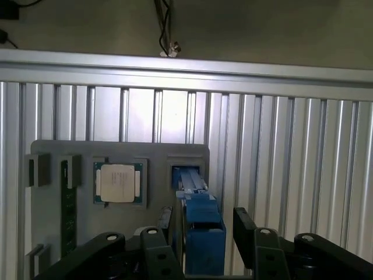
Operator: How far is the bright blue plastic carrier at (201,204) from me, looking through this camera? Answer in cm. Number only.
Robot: 11.7
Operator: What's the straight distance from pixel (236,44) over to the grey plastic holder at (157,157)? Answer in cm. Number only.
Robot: 97.1
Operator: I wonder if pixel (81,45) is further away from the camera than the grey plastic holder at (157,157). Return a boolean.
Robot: True
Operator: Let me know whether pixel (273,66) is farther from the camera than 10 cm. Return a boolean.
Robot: True
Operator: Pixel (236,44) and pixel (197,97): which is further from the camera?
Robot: pixel (236,44)
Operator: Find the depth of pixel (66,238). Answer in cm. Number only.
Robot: 24.5
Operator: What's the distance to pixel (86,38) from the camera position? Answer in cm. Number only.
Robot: 104.0
